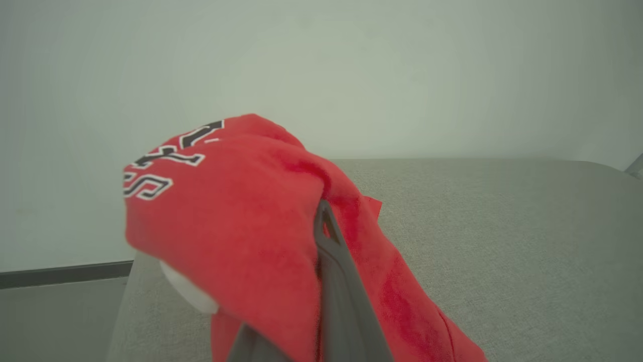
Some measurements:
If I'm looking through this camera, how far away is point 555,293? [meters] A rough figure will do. 0.23
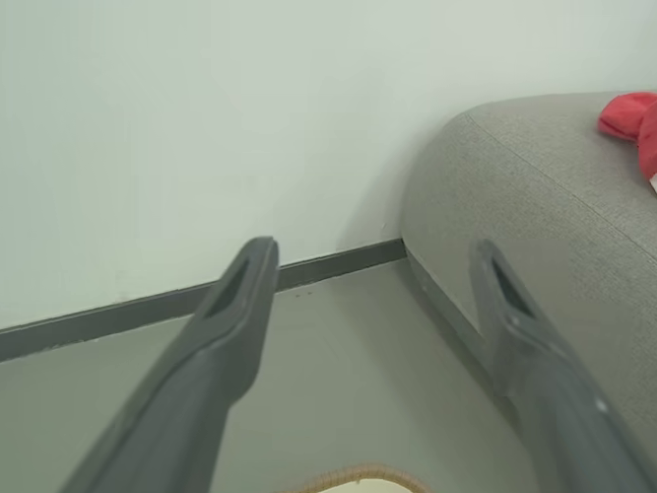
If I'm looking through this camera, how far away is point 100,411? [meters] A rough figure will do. 0.58
